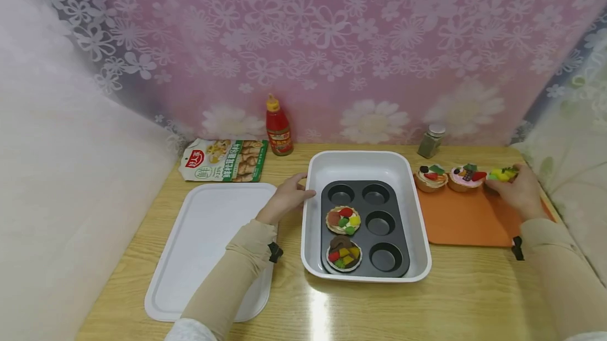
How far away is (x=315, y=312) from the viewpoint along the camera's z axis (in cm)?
50.6

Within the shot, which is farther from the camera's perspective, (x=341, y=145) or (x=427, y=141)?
(x=341, y=145)

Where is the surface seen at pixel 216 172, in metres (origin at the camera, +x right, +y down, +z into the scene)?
(-0.246, 0.005, 0.763)

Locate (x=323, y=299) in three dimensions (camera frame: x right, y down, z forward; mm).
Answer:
(40, 281, 522)

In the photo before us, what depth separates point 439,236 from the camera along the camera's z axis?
23.15 inches

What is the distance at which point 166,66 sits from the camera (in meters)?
0.624

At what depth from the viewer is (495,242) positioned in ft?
1.868

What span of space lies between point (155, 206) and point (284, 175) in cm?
34.3

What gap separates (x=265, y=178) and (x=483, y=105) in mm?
601

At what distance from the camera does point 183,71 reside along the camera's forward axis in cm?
63.3

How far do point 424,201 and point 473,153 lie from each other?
0.272 m

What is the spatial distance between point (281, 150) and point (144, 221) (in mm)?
400

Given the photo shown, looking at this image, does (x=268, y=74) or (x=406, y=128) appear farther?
(x=406, y=128)

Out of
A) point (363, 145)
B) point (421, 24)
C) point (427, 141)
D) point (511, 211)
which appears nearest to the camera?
point (421, 24)

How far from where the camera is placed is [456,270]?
0.540 meters

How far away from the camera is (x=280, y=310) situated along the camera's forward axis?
52.1 cm

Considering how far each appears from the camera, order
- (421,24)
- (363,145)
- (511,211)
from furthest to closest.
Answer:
(363,145), (511,211), (421,24)

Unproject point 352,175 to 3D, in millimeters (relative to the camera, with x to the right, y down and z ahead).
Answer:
(125, 13, 677)

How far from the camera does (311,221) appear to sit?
0.619 metres

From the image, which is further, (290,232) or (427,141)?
(427,141)

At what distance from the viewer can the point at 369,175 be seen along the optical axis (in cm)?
67.5

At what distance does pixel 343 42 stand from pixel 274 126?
0.290 m

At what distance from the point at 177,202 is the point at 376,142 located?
0.586 metres
